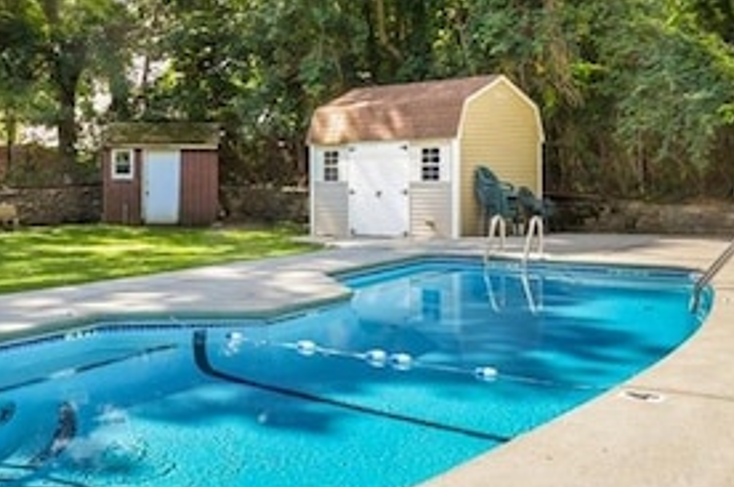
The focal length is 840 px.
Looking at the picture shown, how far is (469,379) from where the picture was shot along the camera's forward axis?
6345mm

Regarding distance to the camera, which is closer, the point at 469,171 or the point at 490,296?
the point at 490,296

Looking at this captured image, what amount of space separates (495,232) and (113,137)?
8.06 m

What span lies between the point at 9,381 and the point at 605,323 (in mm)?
5473

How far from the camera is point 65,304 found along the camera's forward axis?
7162 millimetres

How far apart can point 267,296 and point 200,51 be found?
1192 centimetres

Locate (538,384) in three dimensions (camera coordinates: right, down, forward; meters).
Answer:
(1.18, 0.98, 6.26)

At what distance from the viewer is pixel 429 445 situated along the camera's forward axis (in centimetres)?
500

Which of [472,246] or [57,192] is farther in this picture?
[57,192]

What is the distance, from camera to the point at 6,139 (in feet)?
58.9

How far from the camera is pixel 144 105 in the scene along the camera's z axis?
18552 mm

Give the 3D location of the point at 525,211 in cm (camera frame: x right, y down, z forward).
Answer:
(248, -55, 1398)

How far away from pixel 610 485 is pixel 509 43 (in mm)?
12994

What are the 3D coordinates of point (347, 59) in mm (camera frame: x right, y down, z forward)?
(-479, -3972, 17852)

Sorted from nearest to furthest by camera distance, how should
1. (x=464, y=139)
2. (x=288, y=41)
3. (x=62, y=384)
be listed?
(x=62, y=384), (x=464, y=139), (x=288, y=41)

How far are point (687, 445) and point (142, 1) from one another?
710 inches

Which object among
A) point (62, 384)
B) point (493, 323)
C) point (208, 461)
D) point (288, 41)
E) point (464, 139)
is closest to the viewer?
point (208, 461)

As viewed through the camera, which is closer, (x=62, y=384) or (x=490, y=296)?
(x=62, y=384)

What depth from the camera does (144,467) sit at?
4601 mm

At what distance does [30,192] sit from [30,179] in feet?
2.32

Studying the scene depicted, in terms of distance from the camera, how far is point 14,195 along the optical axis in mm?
16446

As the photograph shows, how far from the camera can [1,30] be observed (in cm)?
1743

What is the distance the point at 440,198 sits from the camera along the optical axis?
13890 millimetres
